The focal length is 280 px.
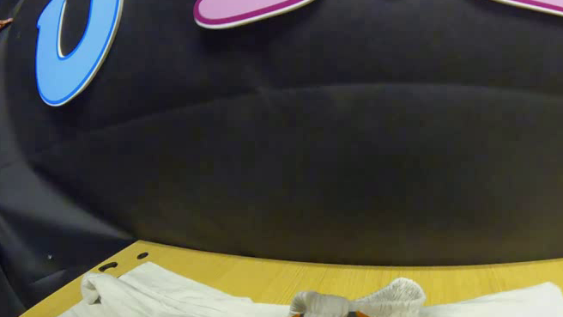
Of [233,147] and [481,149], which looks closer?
[481,149]

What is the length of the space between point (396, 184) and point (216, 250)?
38.8 cm

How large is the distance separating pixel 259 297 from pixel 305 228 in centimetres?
15.7

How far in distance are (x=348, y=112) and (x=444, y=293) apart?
32.8 cm

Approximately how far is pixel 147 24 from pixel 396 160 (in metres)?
0.44

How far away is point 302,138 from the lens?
0.34 metres

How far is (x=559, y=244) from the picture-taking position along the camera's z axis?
0.25 metres

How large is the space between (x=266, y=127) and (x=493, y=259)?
0.41 meters

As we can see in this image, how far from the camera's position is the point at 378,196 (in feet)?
1.09

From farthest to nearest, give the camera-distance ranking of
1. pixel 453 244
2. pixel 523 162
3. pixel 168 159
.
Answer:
pixel 168 159 → pixel 453 244 → pixel 523 162

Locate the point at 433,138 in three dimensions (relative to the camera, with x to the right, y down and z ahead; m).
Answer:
(0.169, -0.030, 0.276)

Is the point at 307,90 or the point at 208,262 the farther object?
the point at 208,262

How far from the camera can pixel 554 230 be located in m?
0.24

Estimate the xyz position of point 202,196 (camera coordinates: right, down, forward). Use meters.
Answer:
(-0.137, 0.069, 0.452)

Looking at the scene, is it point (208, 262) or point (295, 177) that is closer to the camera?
point (295, 177)

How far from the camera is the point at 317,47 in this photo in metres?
0.28

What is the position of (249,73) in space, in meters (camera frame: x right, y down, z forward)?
(-0.042, -0.120, 0.326)

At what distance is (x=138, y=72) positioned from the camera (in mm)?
400

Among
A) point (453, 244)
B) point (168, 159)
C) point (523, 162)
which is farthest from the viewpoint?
point (168, 159)

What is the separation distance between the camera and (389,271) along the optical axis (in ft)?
1.31

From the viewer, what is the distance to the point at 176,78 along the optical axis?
0.37 meters

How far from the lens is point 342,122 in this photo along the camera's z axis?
0.31 metres

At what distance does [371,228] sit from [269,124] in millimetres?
214
